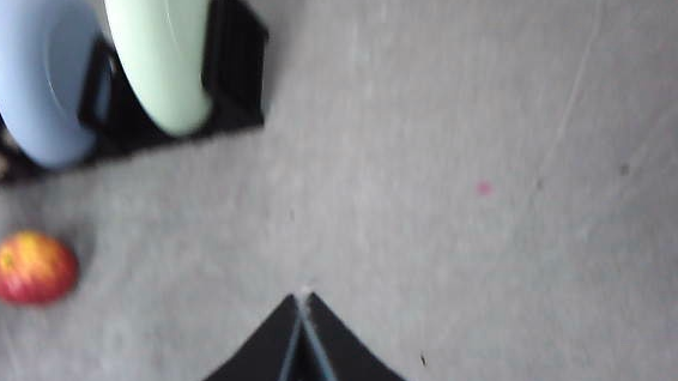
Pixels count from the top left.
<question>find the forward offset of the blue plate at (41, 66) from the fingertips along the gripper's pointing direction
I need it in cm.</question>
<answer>36.0cm</answer>
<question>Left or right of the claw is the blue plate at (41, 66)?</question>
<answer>Left</answer>
